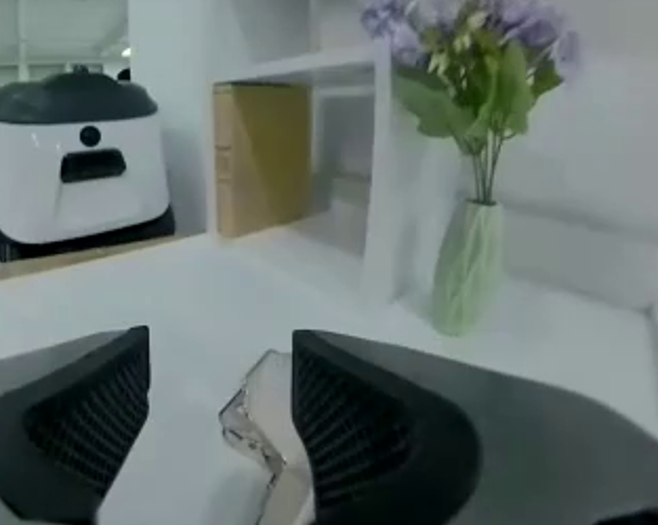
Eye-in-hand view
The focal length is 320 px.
estimated depth of point (95, 435)	7.3 centimeters
distance point (19, 383) to point (345, 91)	59.8 centimeters
sensor-to-point (284, 51) distance	47.1 centimeters
farther from viewpoint point (137, 389) vs point (19, 383)	Point (137, 389)
point (345, 91) camera distance	53.3 centimeters
